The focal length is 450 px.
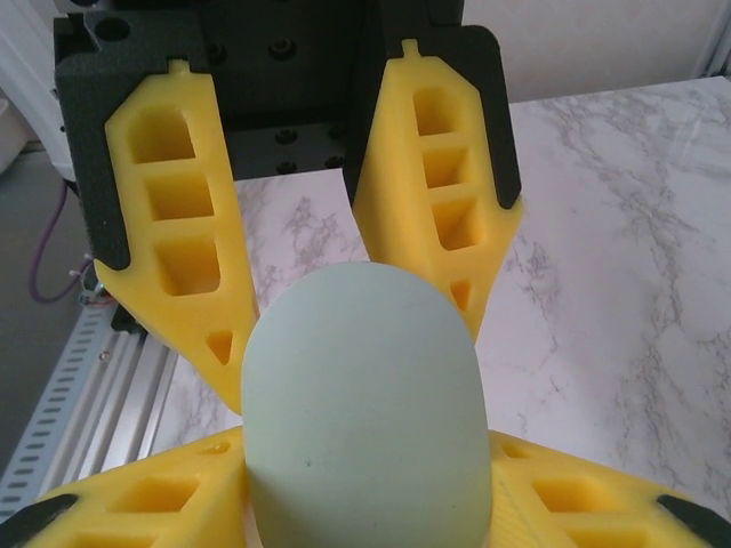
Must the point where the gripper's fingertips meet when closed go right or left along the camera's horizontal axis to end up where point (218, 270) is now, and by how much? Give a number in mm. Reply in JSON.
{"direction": "left", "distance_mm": 31}

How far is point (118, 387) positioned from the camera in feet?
1.410

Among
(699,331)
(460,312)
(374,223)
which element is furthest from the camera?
(699,331)

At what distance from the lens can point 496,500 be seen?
71 millimetres

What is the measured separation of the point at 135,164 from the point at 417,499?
0.254 feet

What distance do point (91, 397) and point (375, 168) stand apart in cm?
43.6

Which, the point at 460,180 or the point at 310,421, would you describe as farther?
the point at 460,180

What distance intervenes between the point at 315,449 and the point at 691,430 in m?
0.373

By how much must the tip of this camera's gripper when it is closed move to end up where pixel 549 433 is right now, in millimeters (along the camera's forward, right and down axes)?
(252, 141, 89)

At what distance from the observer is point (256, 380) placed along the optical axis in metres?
0.074

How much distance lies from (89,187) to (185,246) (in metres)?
0.019

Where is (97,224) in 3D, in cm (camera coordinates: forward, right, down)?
(8.0, -4.9, -0.9)

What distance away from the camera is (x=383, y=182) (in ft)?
0.355

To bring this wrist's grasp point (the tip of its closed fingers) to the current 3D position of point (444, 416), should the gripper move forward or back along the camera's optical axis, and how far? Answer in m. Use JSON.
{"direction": "back", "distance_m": 0.020}

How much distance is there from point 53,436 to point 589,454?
18.06 inches

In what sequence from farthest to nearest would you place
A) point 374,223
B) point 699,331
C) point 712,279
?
point 712,279 → point 699,331 → point 374,223

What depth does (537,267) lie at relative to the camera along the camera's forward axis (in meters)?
0.452

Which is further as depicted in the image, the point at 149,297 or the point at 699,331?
the point at 699,331

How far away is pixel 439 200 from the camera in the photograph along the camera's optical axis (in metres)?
0.095

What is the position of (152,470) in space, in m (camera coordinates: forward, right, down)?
(0.070, -0.034, 0.031)

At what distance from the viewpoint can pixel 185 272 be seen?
3.51 inches

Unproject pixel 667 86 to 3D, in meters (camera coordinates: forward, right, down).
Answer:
(0.631, 0.428, -0.268)

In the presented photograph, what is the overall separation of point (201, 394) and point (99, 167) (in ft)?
1.212

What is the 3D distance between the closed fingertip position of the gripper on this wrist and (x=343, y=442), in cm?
2.4

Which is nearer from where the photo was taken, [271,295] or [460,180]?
[460,180]

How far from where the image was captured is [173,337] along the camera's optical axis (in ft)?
0.266

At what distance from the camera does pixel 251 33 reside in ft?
0.349
